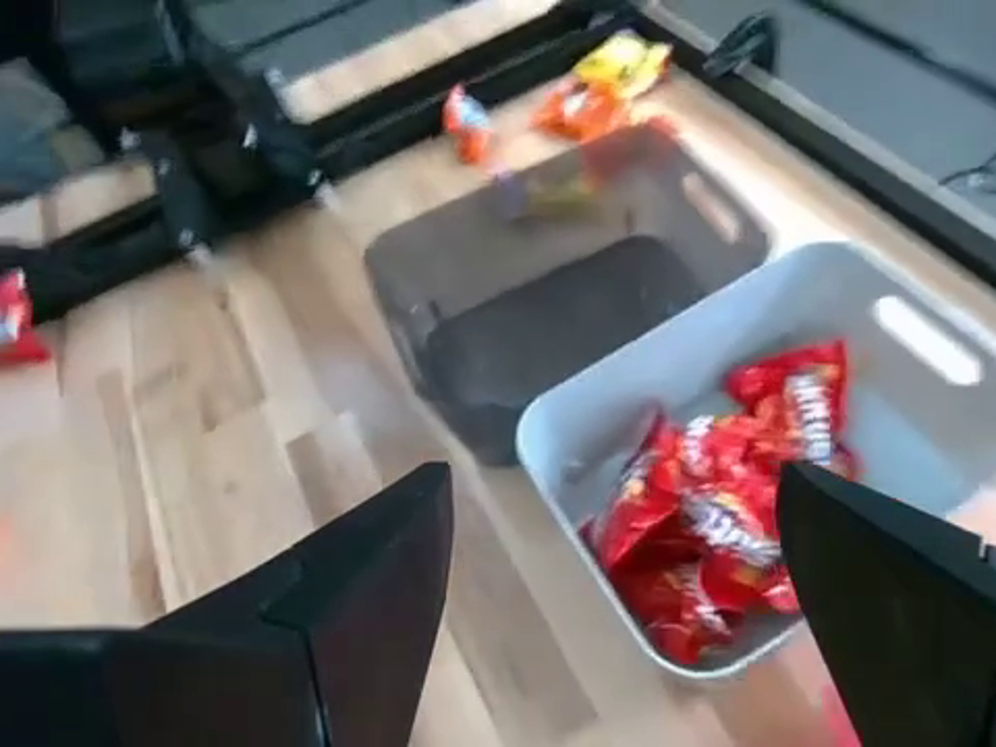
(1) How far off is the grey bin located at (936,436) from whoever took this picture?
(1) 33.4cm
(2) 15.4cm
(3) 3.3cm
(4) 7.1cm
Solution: 1
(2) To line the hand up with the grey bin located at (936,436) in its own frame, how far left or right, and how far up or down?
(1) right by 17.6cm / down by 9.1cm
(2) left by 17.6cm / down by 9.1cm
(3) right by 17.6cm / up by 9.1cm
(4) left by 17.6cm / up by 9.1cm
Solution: 1
